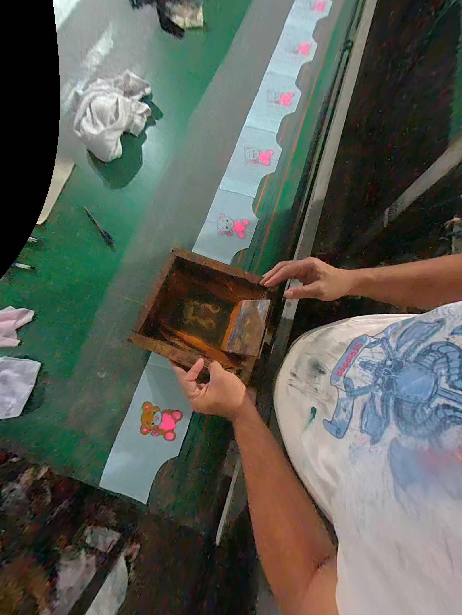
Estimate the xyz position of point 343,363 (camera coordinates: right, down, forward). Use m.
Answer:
(0.155, 0.077, 0.272)

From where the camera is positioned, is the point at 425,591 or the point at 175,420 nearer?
the point at 425,591

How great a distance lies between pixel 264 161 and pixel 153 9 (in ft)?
2.513

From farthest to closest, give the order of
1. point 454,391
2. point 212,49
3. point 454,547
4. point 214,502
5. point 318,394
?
point 212,49 > point 214,502 > point 318,394 > point 454,391 > point 454,547

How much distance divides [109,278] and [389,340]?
58.3 cm

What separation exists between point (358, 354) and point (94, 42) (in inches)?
50.23

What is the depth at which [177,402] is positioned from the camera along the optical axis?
428mm

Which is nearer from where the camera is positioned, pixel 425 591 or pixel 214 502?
pixel 425 591

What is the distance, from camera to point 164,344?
1.341ft

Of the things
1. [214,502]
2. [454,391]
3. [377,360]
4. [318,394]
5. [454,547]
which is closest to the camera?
[454,547]

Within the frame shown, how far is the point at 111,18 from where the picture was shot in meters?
0.725

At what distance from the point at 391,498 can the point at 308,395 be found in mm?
131

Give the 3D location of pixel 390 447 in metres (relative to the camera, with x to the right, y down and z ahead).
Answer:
(0.148, 0.130, 0.184)

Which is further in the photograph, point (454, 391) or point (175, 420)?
point (175, 420)

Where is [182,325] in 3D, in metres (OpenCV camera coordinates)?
(-0.111, 0.041, 0.456)

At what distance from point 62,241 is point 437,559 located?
2.544ft

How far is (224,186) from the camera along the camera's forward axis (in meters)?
0.549

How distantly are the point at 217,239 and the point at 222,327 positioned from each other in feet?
0.768

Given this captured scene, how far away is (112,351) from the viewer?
1.540ft

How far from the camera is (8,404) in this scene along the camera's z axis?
16.66 inches

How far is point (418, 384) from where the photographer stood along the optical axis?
0.192 meters

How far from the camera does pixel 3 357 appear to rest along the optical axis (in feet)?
1.468

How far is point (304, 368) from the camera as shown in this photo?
1.040ft
